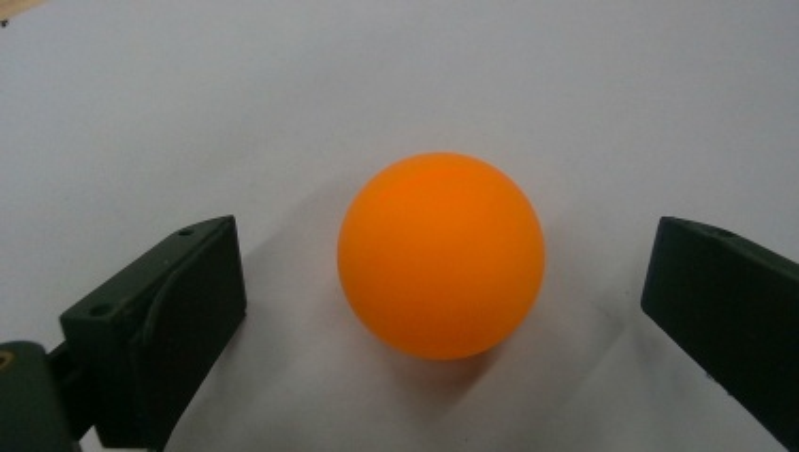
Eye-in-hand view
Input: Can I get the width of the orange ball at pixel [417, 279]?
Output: About 3.9 cm.
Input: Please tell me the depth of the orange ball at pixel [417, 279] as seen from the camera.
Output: About 7.2 cm.
